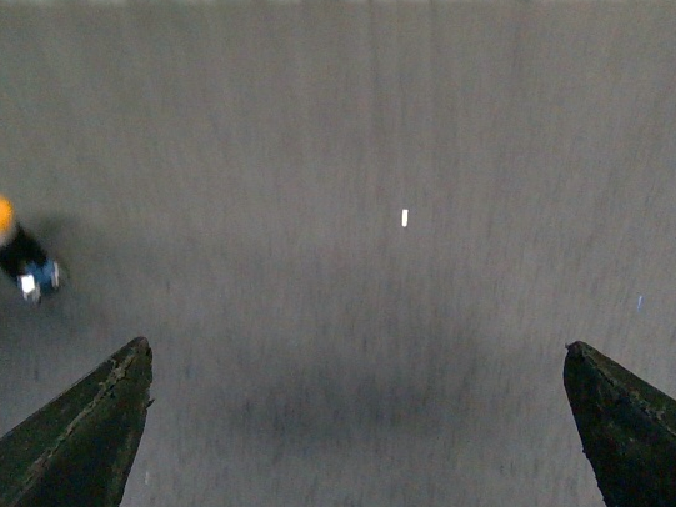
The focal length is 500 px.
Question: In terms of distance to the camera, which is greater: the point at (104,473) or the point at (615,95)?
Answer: The point at (615,95)

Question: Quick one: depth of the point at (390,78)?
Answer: About 47.5 cm

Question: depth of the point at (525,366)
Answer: About 29.0 cm

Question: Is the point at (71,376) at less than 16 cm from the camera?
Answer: Nope

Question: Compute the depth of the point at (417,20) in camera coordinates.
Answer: About 53.6 cm

